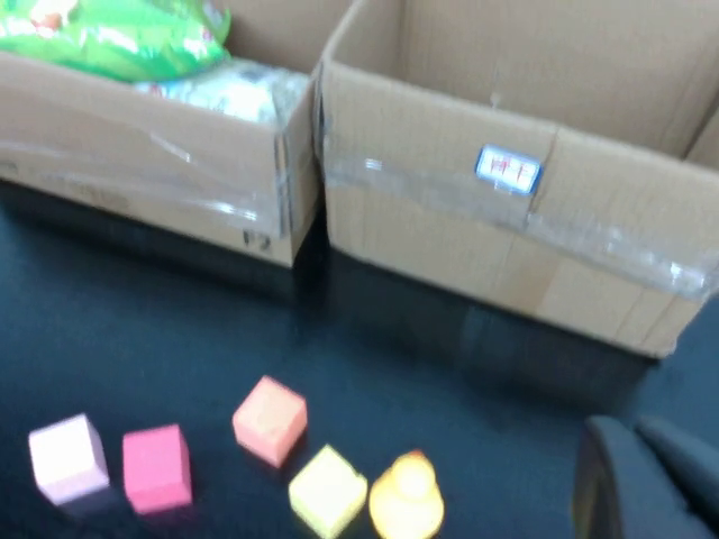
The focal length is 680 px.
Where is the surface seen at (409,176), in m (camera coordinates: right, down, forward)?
(0.036, -0.075, 0.472)

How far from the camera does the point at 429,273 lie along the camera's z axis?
552 mm

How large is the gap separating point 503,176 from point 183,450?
0.274 m

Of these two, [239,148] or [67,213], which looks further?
[67,213]

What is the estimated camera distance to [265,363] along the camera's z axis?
517 millimetres

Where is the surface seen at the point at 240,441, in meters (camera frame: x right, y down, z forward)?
(-0.081, 0.109, 0.475)

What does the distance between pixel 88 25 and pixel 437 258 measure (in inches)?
12.24

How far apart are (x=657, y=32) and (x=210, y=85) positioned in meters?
0.347

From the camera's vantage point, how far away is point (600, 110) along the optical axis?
560 millimetres

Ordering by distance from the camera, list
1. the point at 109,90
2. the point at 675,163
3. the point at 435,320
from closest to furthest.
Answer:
the point at 675,163 < the point at 109,90 < the point at 435,320

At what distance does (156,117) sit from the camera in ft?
1.545

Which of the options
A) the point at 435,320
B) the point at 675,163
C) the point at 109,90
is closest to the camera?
the point at 675,163

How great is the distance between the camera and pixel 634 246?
0.437 metres

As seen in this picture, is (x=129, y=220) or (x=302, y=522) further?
(x=129, y=220)

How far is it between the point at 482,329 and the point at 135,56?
1.114ft

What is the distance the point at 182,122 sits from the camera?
46.7 cm

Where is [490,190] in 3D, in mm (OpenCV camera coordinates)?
(88, -62, 449)

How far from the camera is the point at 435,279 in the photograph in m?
0.556

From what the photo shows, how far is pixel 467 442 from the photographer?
489 mm

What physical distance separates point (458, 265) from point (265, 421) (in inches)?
7.53

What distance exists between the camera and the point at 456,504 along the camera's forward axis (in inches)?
18.20

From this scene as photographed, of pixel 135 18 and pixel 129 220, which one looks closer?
pixel 135 18

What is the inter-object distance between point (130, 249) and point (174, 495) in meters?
0.224
